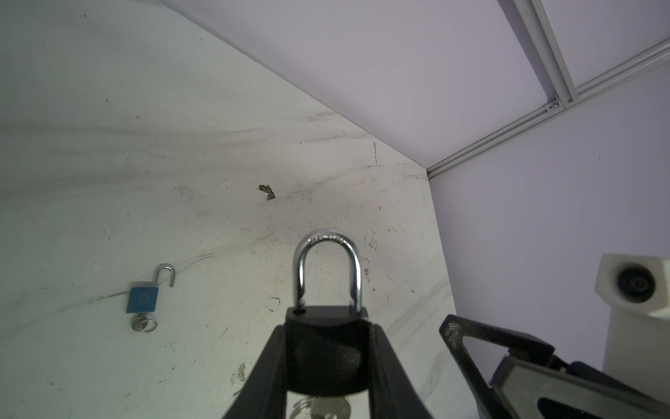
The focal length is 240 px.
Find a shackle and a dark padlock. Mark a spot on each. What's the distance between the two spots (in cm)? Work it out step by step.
Shackle: at (298, 268), depth: about 9.6 cm
Dark padlock: at (326, 330), depth: about 8.5 cm
Offset in the image plane: about 2.2 cm
Depth offset = 9.6 - 8.5 = 1.1 cm
Straight-line distance = sqrt(offset in the image plane^2 + depth offset^2) = sqrt(2.2^2 + 1.1^2) = 2.5 cm
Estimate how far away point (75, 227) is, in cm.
24.9
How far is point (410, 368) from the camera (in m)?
0.477
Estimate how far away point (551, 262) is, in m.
0.572
